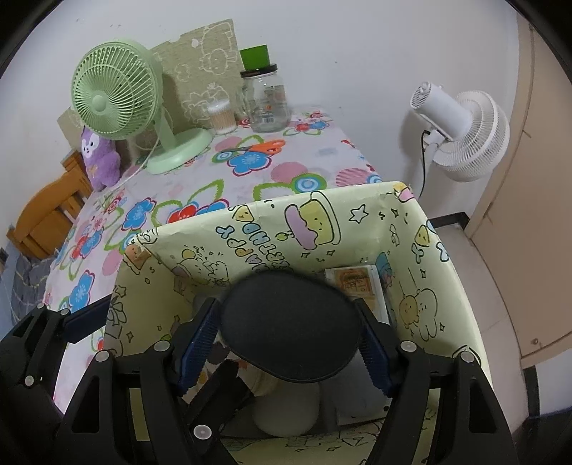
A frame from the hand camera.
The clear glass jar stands 12.8 centimetres high.
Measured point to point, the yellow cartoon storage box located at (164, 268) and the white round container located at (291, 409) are 14.1 centimetres apart.
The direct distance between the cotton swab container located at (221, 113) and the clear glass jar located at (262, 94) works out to 12.1 centimetres.
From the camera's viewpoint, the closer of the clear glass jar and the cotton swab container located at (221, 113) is the clear glass jar.
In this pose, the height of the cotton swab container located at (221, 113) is 7.3 centimetres.
